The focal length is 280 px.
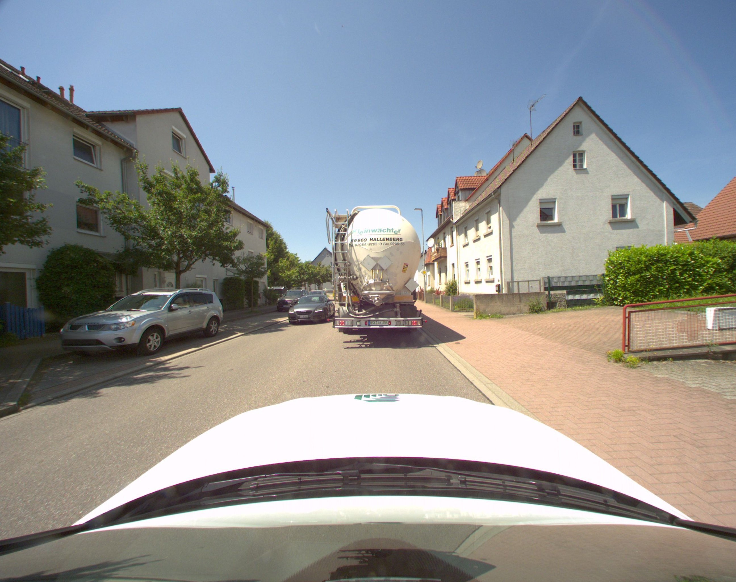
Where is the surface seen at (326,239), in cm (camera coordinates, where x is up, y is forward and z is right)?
(125, 698, -118)

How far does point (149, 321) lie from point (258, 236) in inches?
891

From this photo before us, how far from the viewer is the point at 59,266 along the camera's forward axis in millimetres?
9630

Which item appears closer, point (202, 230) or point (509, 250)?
point (202, 230)

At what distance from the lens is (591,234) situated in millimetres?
15263

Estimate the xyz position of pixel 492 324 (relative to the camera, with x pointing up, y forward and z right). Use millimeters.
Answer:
(-1231, 9916, 4284)

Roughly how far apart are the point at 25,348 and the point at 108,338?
11.8 ft

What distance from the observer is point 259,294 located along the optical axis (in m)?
25.0

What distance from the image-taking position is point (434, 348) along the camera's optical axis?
22.7 feet

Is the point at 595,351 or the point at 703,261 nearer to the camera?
the point at 595,351

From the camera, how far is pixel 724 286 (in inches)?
396

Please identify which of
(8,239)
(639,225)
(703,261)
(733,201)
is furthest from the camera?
(733,201)

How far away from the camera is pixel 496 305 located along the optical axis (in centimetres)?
1196

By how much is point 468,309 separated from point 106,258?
16.7 meters

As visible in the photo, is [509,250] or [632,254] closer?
[632,254]

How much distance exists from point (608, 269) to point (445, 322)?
287 inches

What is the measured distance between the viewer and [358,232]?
7.22 metres

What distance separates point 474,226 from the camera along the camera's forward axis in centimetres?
2002

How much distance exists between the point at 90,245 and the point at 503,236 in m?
19.5

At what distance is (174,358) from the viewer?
6880 millimetres

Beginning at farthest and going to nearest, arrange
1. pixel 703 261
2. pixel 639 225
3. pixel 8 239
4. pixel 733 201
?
pixel 733 201 → pixel 639 225 → pixel 703 261 → pixel 8 239

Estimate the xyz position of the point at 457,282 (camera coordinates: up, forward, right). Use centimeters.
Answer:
(62, 2455, 747)

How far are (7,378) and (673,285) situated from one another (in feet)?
60.6
